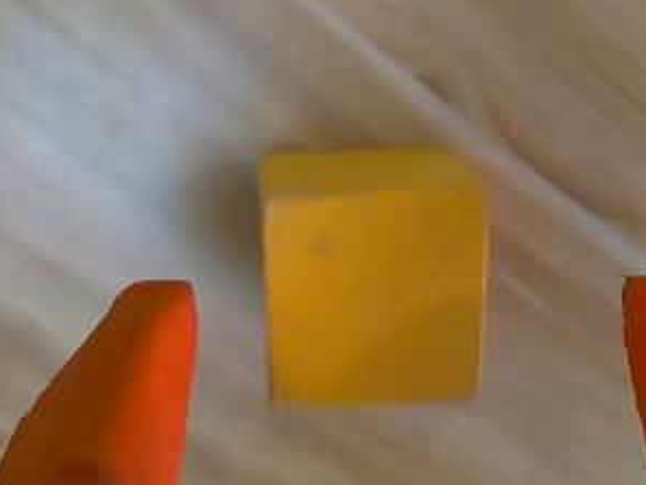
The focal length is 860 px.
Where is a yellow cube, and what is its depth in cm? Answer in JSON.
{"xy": [374, 232], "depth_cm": 14.4}
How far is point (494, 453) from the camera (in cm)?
20.7
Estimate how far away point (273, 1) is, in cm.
16.9
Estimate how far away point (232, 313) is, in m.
0.189
